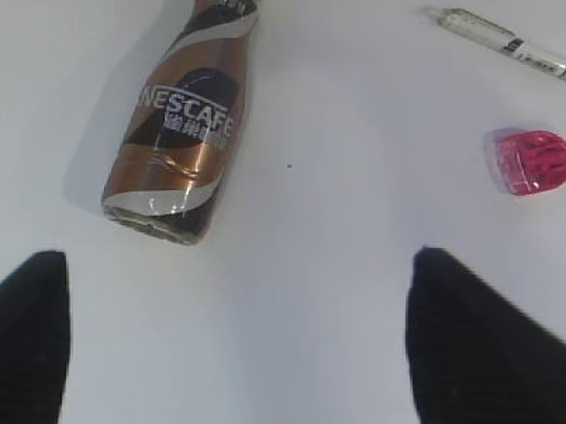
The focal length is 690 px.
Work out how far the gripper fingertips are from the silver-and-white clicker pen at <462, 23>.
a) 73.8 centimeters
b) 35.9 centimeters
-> b)
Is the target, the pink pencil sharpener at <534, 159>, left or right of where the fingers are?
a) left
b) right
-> b)
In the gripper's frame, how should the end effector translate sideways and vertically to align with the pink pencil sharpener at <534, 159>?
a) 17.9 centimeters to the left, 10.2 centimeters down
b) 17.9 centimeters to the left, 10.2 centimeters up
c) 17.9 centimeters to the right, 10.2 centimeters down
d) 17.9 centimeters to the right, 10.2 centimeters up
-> c)
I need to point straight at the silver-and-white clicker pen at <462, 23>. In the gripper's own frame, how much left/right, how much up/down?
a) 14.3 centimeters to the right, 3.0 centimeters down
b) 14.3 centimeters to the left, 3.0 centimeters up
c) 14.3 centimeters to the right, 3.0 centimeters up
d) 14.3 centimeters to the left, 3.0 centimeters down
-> a)
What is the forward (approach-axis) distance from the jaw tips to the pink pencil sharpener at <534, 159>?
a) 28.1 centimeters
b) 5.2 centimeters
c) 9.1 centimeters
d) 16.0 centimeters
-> a)
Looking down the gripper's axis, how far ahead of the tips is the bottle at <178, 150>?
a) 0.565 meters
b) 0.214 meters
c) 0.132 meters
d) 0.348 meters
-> b)
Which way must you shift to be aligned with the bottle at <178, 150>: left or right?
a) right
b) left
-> b)
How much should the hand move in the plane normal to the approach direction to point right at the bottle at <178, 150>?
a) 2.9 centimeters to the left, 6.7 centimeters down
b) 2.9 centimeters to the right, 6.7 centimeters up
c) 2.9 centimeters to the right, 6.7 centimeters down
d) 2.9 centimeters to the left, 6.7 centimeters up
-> a)
